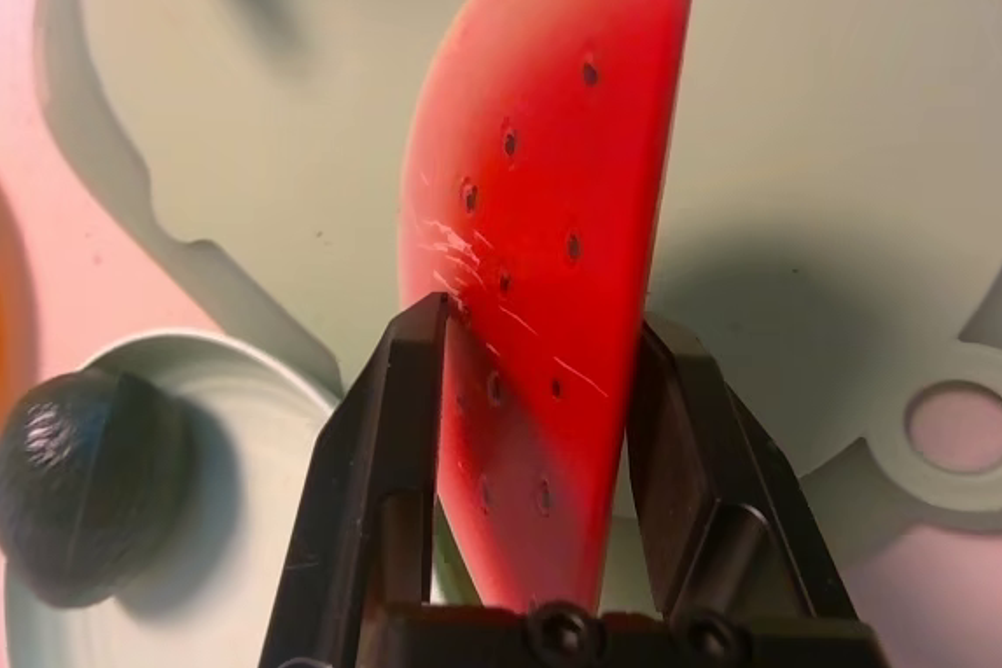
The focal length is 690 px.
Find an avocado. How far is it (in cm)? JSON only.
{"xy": [90, 483], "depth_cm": 19.6}
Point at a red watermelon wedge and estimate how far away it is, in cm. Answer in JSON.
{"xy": [532, 179], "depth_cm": 10.1}
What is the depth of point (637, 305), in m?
0.09
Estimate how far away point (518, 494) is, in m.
0.11
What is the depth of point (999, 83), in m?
0.13
